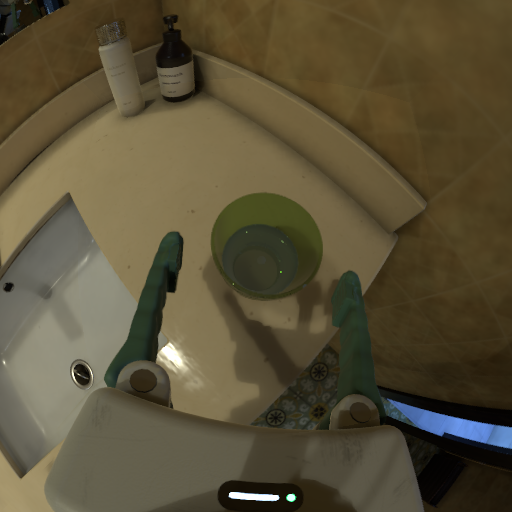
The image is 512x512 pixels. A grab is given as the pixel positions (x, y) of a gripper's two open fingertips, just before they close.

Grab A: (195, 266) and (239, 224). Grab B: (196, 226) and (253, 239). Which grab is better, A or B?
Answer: B

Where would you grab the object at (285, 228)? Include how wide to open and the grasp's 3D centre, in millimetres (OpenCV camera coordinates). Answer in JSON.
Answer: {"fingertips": [[209, 281], [315, 279]], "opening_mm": 90, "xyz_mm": [7, 20, 187]}

